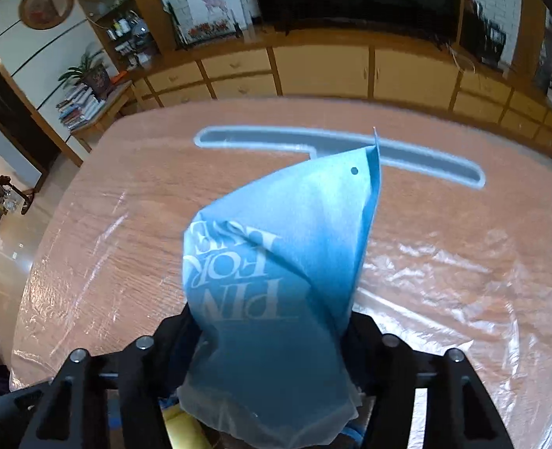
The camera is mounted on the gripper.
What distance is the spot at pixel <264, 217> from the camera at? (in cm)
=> 8.8 centimeters
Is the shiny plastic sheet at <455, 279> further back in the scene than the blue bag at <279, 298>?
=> yes
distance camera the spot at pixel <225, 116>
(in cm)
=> 24.4 centimeters
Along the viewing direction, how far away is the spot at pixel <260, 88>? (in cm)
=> 136.6 centimeters
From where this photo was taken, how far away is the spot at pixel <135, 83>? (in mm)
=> 1341 millimeters
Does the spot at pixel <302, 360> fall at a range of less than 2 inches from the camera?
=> no
